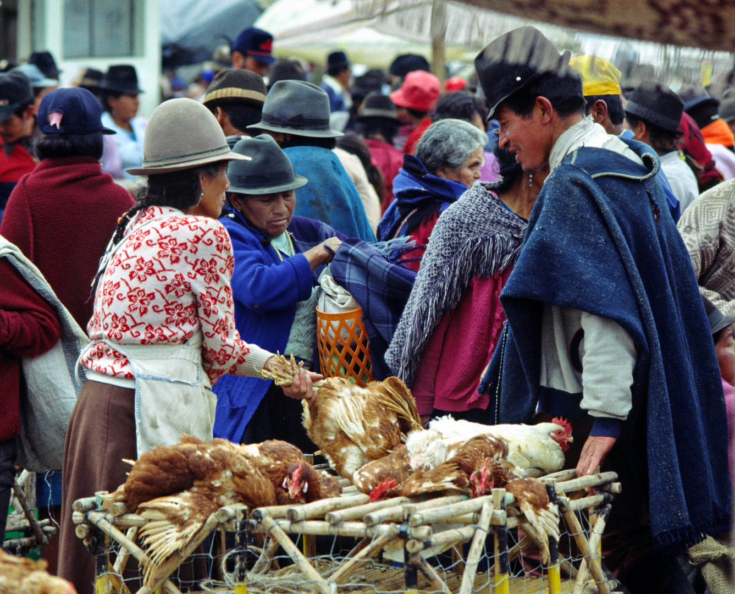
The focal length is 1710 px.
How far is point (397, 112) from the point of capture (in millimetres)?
17172

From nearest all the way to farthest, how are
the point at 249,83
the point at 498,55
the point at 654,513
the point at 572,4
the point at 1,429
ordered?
the point at 572,4 → the point at 498,55 → the point at 654,513 → the point at 1,429 → the point at 249,83

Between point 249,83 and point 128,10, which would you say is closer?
point 249,83

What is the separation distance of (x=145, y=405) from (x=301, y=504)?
3.51ft

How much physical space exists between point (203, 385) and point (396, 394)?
70cm

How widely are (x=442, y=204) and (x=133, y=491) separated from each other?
3676 mm

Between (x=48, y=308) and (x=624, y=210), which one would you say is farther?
(x=48, y=308)

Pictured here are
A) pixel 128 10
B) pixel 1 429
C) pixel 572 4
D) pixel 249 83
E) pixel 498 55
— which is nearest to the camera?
pixel 572 4

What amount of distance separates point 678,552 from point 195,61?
28108 millimetres

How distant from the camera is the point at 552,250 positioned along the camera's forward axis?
5371 mm

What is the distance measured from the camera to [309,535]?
5.85m

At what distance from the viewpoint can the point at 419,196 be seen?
27.3ft

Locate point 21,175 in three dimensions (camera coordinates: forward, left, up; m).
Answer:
(10.19, 2.07, 0.72)

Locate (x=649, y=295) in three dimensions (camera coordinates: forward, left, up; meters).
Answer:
(5.53, -0.91, 0.01)

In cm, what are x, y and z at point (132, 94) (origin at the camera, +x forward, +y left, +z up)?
(1525, 210, 180)

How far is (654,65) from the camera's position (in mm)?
3637

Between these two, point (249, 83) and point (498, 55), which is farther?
point (249, 83)

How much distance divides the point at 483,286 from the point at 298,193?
2499 millimetres

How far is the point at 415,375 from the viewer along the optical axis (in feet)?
22.7

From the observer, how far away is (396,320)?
7.44 meters

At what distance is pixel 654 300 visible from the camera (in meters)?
5.53

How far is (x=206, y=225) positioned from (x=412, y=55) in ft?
58.7

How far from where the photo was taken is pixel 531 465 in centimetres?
546
